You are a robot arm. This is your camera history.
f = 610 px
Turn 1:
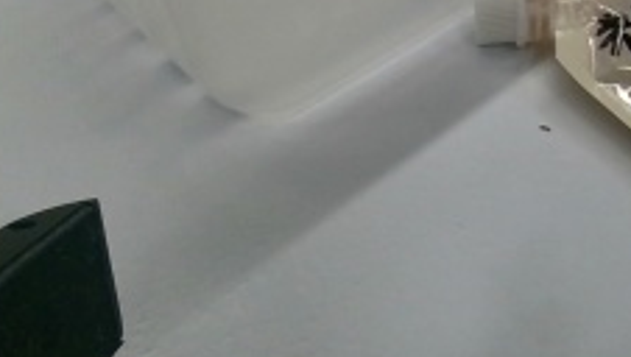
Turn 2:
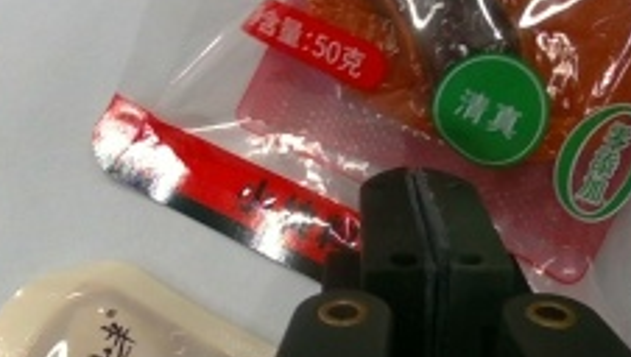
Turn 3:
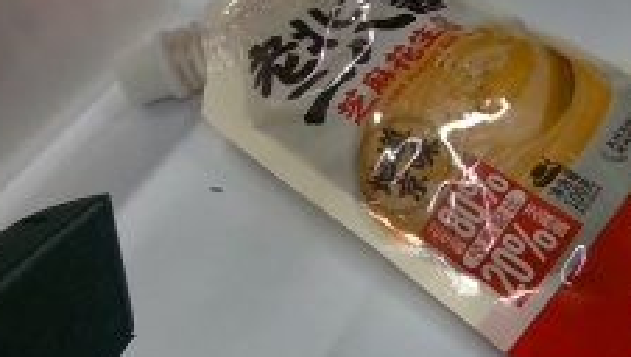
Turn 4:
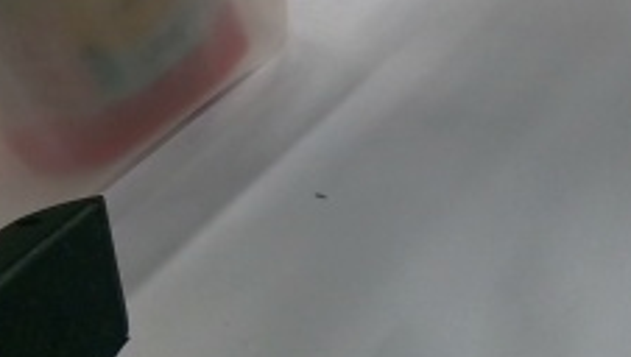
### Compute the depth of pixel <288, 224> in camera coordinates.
About 18.4 centimetres

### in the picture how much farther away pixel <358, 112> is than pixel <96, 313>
About 13.1 centimetres

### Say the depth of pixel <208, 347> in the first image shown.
About 15.3 centimetres

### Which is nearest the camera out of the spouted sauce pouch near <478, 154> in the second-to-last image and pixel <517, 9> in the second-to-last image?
The spouted sauce pouch near <478, 154> in the second-to-last image

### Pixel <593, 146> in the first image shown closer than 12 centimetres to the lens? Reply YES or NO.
NO

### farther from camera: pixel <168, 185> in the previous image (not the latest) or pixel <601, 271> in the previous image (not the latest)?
Pixel <168, 185> in the previous image (not the latest)

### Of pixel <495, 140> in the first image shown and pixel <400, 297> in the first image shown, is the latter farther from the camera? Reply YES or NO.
NO

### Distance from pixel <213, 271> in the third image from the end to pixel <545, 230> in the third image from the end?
About 6.2 centimetres

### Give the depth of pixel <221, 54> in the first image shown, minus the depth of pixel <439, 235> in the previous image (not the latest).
4.3 centimetres

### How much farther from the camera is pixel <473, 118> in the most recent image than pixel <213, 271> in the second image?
8.4 centimetres

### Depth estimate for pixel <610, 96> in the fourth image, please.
About 19.9 centimetres

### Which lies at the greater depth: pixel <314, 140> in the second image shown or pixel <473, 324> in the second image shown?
Pixel <314, 140> in the second image shown

